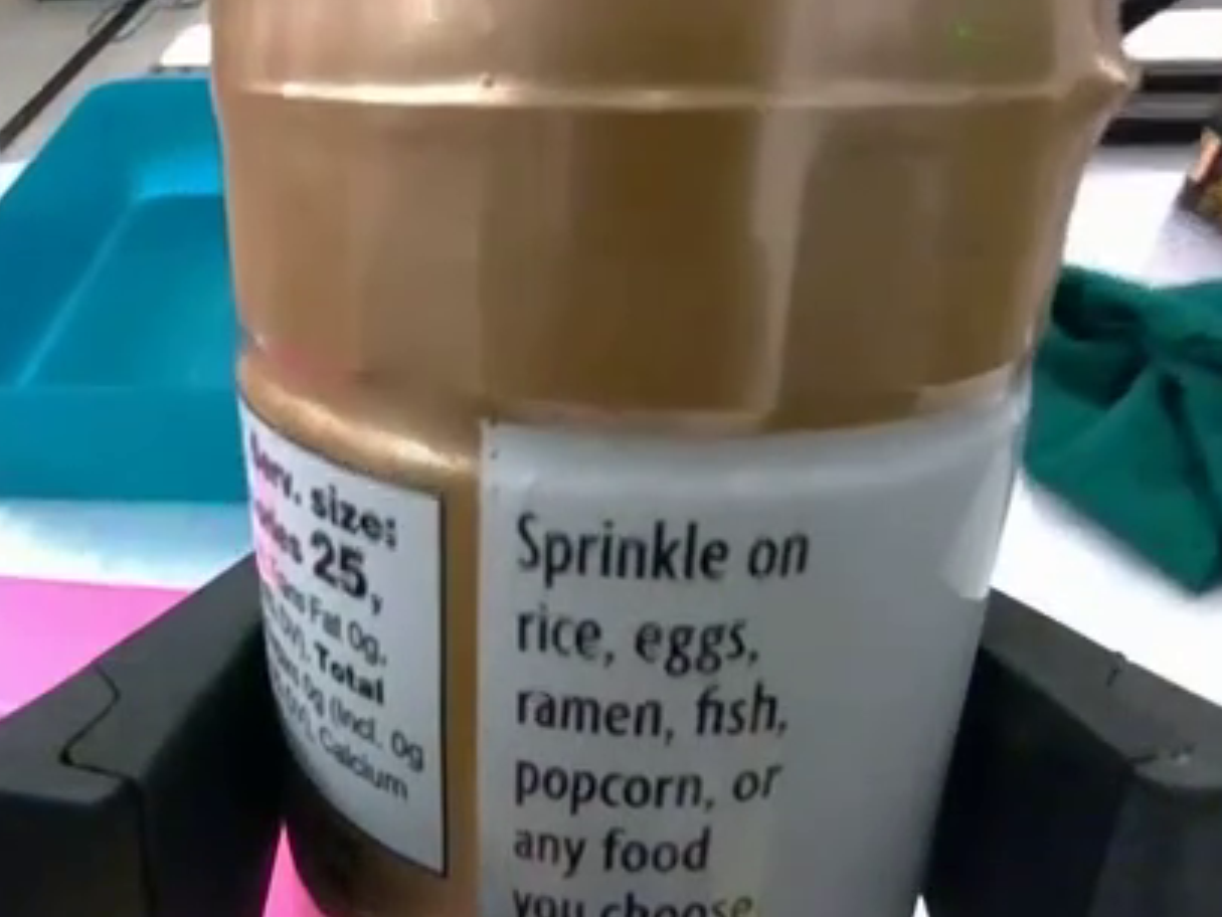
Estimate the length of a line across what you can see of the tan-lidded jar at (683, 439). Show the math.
True size ≈ 5.1 cm
Opposite edges: (246, 444), (1016, 436)
Size in the image = sqrt((1016 - 246)^2 + (444 - 436)^2) = 770 px
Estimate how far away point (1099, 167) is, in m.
0.530
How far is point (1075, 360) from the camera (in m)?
0.379
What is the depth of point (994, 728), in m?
0.074
